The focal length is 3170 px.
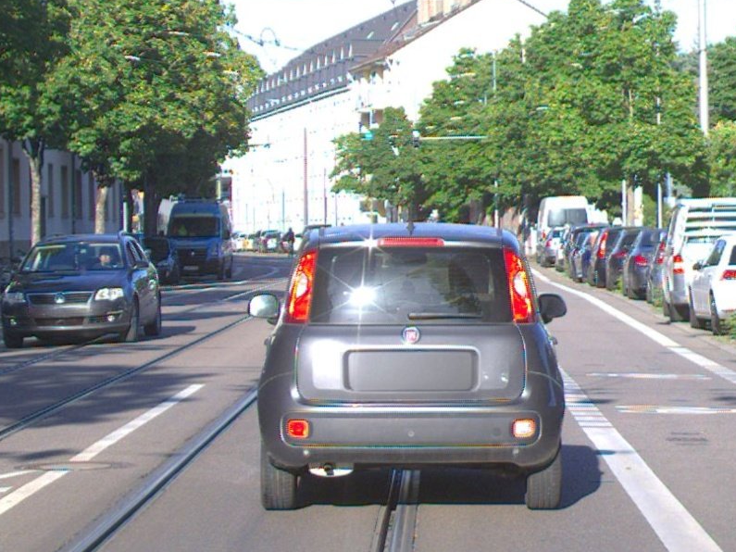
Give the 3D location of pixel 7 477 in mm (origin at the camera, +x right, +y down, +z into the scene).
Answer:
(-2194, 1217, 19435)

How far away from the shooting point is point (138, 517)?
16682 mm

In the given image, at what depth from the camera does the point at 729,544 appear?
595 inches

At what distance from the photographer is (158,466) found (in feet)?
66.1

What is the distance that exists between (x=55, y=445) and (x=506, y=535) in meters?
7.03

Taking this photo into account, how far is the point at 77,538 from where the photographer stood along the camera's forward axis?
50.7ft

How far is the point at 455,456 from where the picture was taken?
15.8 m

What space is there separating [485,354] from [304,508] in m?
1.23

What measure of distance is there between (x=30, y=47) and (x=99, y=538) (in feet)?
148

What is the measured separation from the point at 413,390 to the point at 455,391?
220mm

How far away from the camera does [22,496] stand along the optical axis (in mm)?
18037

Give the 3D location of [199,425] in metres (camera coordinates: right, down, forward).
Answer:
(-1.27, 1.12, 24.01)

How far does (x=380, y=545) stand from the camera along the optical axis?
1497 centimetres

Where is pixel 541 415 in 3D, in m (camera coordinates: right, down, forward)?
(0.87, 0.70, 15.96)

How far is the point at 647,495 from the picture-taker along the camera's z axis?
59.0 ft

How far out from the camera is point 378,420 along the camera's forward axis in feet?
52.1

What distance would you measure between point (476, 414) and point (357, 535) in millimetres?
900
